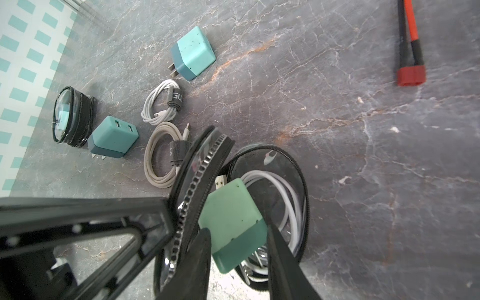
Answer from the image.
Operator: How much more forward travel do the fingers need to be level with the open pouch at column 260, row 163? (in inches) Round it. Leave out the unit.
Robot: 3
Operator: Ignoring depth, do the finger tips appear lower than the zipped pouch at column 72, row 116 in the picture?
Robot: yes
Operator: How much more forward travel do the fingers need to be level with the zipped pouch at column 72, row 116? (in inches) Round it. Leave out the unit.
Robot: 8
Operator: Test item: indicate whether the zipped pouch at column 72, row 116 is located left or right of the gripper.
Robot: left
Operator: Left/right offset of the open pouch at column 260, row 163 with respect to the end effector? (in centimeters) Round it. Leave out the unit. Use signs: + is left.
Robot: -2
